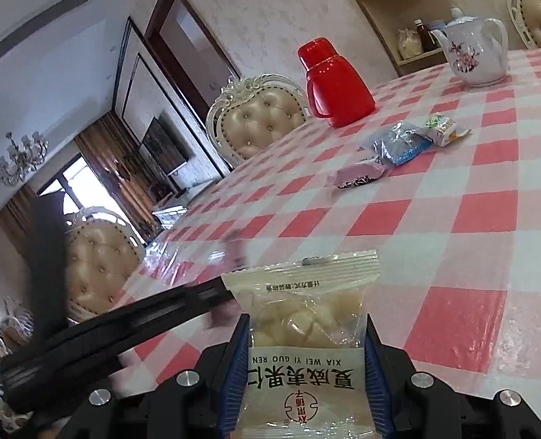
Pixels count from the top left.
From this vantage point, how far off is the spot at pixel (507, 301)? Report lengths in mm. 130 mm
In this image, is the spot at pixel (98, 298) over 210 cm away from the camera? No
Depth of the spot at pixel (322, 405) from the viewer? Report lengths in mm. 95 mm
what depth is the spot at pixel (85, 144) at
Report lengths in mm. 4636 mm
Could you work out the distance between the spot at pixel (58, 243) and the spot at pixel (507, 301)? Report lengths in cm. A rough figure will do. 25 cm
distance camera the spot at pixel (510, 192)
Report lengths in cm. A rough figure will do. 20 cm
